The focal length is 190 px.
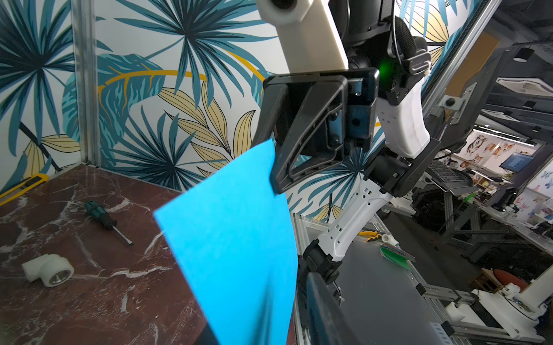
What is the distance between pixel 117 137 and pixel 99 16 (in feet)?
1.077

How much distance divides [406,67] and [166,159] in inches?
29.42

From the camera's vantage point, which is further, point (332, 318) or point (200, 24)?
point (200, 24)

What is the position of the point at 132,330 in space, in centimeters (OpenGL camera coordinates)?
(-26.0, -27.0, -35.0)

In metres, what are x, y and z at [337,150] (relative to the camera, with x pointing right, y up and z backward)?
(0.053, 0.017, -0.168)

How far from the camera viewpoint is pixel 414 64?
0.728ft

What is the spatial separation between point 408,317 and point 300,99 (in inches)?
29.86

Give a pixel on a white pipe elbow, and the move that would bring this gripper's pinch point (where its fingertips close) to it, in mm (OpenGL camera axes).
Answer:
[49,269], offset (-411, -116, -254)

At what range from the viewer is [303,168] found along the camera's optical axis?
144 mm

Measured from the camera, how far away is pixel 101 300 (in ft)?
1.207

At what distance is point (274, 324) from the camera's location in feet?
0.365

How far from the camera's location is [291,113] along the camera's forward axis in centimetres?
17.1

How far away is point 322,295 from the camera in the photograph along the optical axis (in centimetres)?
7.6

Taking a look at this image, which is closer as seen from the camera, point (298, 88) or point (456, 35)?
point (298, 88)

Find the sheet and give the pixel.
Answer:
[236,239]

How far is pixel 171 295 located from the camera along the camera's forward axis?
0.417 metres

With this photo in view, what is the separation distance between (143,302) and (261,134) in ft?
1.474

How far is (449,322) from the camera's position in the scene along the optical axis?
0.614 m

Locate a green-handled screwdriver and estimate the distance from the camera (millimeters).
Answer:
(107, 220), 480 millimeters

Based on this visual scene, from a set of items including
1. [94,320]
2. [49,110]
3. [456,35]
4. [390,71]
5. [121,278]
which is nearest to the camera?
[390,71]
